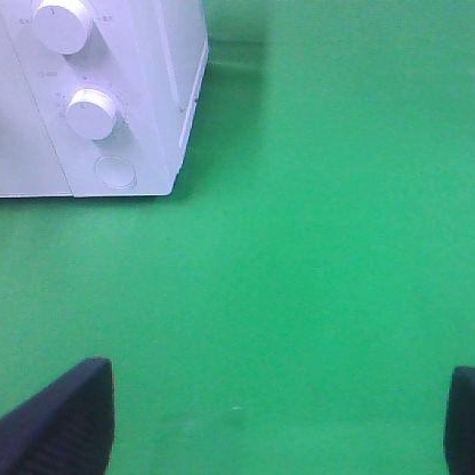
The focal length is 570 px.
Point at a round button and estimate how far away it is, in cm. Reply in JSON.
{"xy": [61, 22], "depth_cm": 39.1}
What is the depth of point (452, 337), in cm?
41.9
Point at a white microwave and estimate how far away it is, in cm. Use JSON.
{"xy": [53, 97], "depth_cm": 44.7}
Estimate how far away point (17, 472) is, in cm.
7.7
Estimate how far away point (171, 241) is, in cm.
49.8
